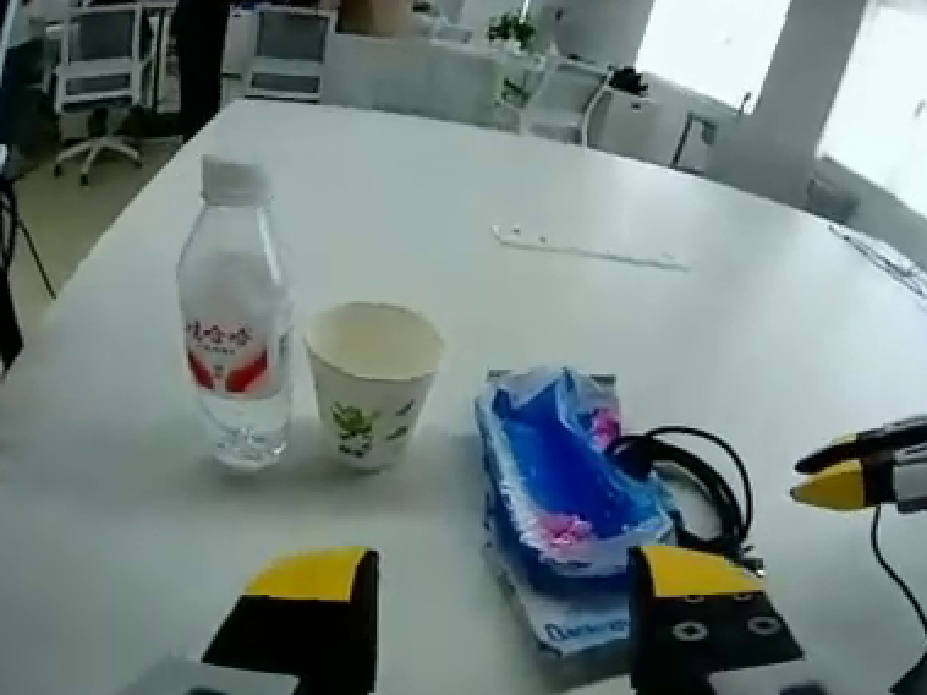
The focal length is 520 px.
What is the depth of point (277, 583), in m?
0.084
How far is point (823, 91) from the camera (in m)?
2.423
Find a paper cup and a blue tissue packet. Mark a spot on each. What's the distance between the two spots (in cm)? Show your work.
Paper cup: at (373, 353), depth ≈ 29.3 cm
Blue tissue packet: at (568, 515), depth ≈ 26.1 cm
Offset across the image ≈ 13.9 cm
Depth offset = 29.3 - 26.1 = 3.2 cm
Total distance = sqrt(offset across the image^2 + depth offset^2) = sqrt(13.9^2 + 3.2^2) = 14.3 cm
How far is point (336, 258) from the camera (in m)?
0.488
